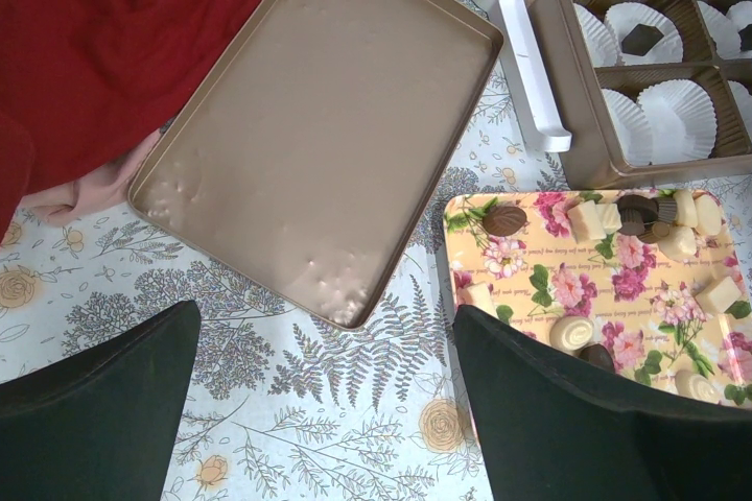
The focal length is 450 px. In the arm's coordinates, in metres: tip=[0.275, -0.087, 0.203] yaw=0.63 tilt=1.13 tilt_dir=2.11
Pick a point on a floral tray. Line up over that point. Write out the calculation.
Floral tray: pixel (608, 281)
Spot straight below the gripper: (279, 342)
Offset right in the picture ≈ 0.289 m
Offset up in the picture ≈ 0.058 m
Picture right, in the arm's axes = (cos(yaw), sin(yaw)) = (cos(0.63), sin(0.63)) = (0.808, 0.589)
Picture up, in the arm's axes = (-sin(yaw), cos(yaw)) = (-0.589, 0.808)
Move = offset right * picture right + offset up * picture up = 0.289 * (0.808, 0.589) + 0.058 * (-0.589, 0.808) = (0.199, 0.217) m
Goal = tip + move = (0.275, -0.087) + (0.199, 0.217) = (0.474, 0.130) m
Length of the move = sqrt(0.199^2 + 0.217^2) = 0.294 m
Already lined up (within 0.02 m)? 0.294 >= 0.02, so no
